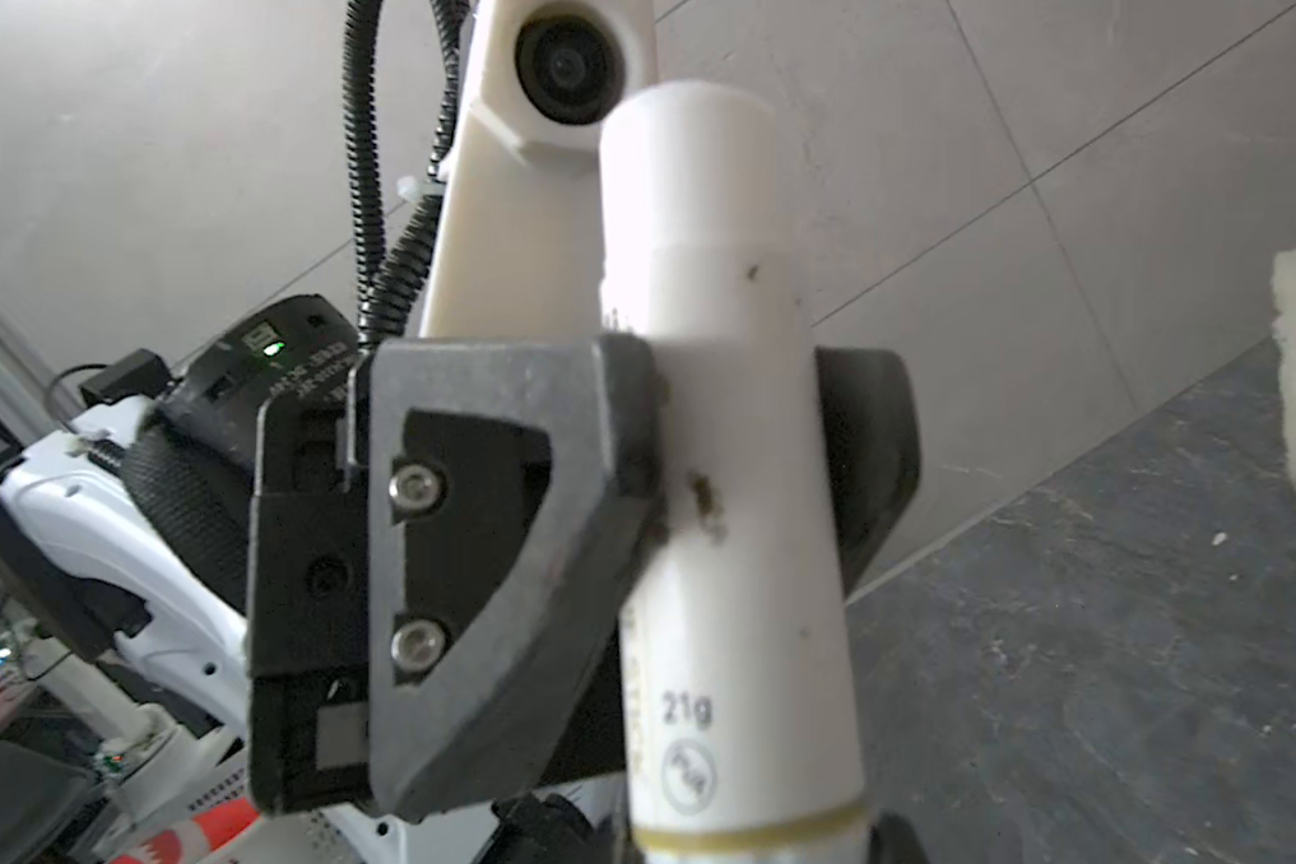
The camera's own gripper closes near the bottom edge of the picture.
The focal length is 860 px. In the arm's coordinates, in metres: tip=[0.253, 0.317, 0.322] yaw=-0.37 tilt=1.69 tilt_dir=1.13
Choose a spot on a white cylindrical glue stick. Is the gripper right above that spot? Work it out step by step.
White cylindrical glue stick: pixel (735, 642)
Spot straight below the gripper: (753, 854)
Offset right in the image ~ 0.013 m (measured parallel to the ground, though from here the point appears left of the landing spot)
Offset up in the image ~ -0.005 m (measured parallel to the ground, though from here the point appears above the landing spot)
Image right, in the arm's axes = (cos(yaw), sin(yaw)) = (cos(-0.37), sin(-0.37)) = (0.932, -0.362)
Image up, in the arm's axes = (-sin(yaw), cos(yaw)) = (0.362, 0.932)
Move = offset right * image right + offset up * image up = 0.013 * (0.932, -0.362) + (-0.005) * (0.362, 0.932) = (0.010, -0.009) m
Goal = tip + move = (0.253, 0.317) + (0.010, -0.009) = (0.263, 0.308) m
Distance to move = sqrt(0.010**2 + (-0.009)**2) = 0.013 m
Lined up (within 0.02 m)? 0.013 < 0.02, so yes
